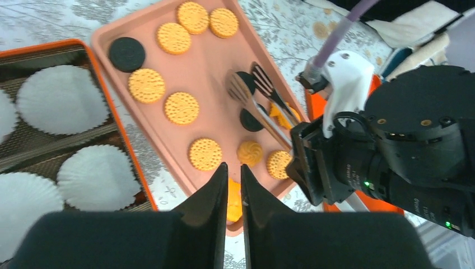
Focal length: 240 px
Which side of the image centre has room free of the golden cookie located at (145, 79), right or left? right
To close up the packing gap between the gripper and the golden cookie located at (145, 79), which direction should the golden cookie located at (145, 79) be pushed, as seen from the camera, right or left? right
